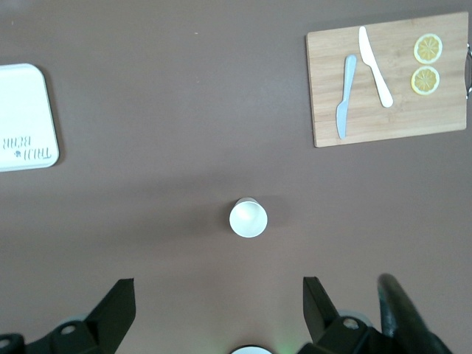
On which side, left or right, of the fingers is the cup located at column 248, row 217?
right
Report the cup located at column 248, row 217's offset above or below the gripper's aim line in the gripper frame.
Move 66 mm down.
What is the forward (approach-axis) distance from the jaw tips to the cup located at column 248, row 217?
About 406 mm along the axis.
